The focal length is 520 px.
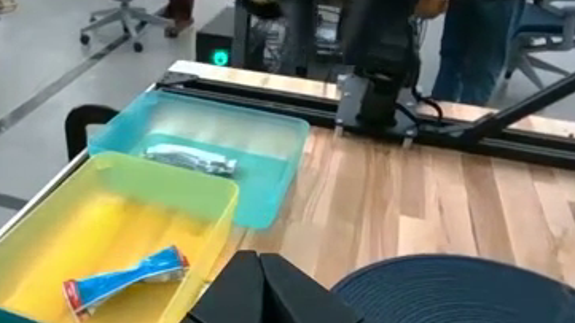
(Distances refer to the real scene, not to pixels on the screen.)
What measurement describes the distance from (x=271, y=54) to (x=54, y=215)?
196.6cm

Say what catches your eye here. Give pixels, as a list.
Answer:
- silver-white bar (187,156)

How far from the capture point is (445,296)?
57.0 centimetres

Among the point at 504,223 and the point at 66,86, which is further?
the point at 66,86

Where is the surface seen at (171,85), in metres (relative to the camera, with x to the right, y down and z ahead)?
(-0.205, -0.134, 0.894)

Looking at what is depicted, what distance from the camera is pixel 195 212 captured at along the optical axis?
2.031 feet

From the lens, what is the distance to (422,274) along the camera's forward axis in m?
0.59

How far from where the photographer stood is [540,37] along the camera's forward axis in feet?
9.95

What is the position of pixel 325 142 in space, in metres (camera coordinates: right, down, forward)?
(0.057, -0.029, 0.826)

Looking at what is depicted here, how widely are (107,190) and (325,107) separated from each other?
0.41 m

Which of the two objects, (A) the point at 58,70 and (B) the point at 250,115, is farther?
(A) the point at 58,70

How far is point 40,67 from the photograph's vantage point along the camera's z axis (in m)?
2.82

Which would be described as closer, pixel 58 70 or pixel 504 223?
pixel 504 223

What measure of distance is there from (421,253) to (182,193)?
0.29 meters

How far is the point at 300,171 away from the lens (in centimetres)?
75.1

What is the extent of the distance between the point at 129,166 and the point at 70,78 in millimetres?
2398

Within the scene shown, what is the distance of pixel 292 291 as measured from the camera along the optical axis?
3.34 inches

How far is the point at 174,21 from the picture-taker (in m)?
3.39
